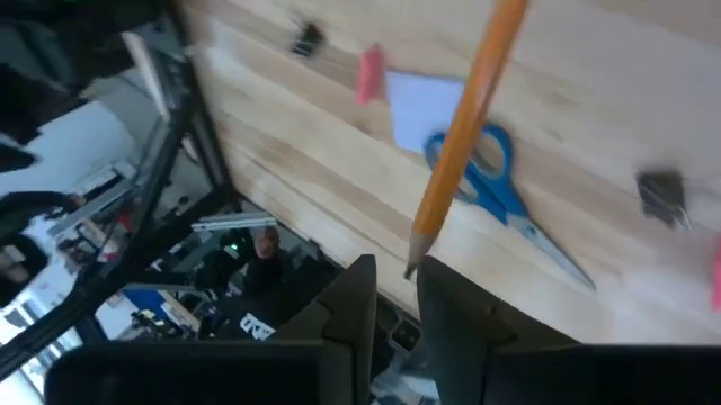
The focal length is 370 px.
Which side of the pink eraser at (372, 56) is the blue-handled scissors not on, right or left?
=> left
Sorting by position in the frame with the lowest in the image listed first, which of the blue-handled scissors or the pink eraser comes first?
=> the blue-handled scissors
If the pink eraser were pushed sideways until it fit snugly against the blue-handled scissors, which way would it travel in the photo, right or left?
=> right
